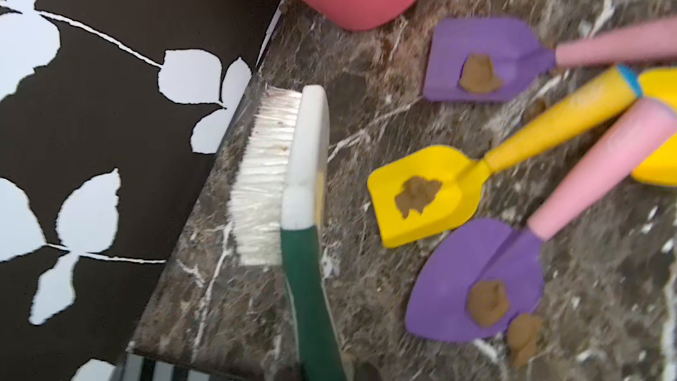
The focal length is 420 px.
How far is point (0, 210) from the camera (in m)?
0.463
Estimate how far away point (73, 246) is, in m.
0.522
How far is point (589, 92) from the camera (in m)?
0.265
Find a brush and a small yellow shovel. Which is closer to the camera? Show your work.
Brush: pixel (263, 205), depth ≈ 12.8 cm
Small yellow shovel: pixel (426, 190), depth ≈ 34.1 cm
Compare the depths: 12.8 < 34.1
Closer: brush
